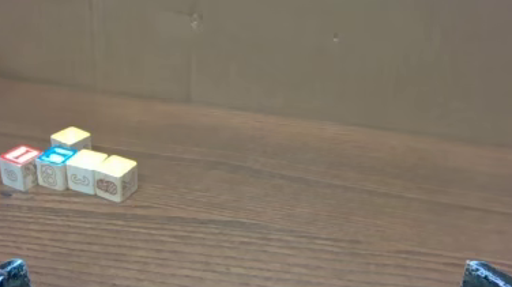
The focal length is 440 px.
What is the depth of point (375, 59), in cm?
58.0
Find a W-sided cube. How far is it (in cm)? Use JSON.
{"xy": [18, 167], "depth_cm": 41.6}
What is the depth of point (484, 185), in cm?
50.3
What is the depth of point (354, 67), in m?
0.59
